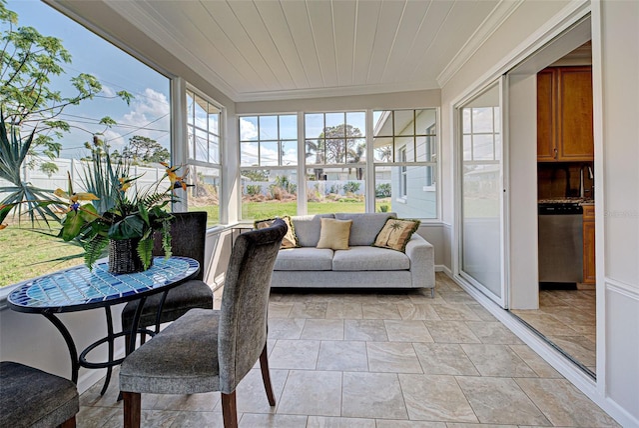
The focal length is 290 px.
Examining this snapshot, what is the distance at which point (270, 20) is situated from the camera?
243 centimetres

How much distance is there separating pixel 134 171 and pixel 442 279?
3.59 metres

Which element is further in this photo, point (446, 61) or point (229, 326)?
point (446, 61)

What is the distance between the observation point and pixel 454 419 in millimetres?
1477

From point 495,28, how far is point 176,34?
2785 mm

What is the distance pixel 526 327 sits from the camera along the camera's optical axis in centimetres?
231

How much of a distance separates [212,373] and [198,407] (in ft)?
2.24

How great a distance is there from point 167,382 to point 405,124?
405 cm

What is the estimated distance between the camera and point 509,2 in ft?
7.27

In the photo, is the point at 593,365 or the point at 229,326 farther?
the point at 593,365

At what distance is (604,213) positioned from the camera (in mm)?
1461

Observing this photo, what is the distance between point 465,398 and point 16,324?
235cm

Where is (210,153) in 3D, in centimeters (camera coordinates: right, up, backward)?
(-138, 76, -370)

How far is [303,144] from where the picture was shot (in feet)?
14.1

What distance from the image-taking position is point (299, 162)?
4.32m

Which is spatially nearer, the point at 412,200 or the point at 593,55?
the point at 593,55

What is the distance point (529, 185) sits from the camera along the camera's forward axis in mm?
2588

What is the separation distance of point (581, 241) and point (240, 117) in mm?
4508

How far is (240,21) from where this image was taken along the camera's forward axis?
8.00 feet

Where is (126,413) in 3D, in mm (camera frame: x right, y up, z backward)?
(-754, -777, -1144)

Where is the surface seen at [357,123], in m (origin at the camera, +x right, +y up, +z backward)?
(0.56, 1.31, -4.25)

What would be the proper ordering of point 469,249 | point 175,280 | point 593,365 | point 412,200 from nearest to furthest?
point 175,280, point 593,365, point 469,249, point 412,200

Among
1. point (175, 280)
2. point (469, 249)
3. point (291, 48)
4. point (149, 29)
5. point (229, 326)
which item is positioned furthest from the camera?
point (469, 249)
